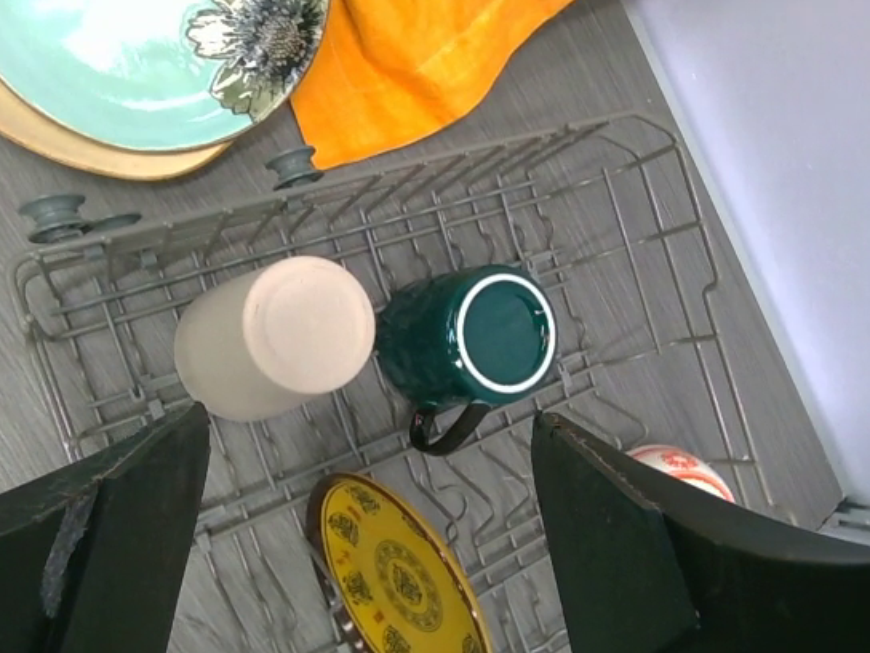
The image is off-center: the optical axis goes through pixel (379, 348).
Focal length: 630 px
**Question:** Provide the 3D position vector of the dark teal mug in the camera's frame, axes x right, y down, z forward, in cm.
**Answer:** (4.7, -0.6, 35.1)

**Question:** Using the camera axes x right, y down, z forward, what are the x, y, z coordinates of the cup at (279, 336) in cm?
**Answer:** (-4.2, -0.5, 26.3)

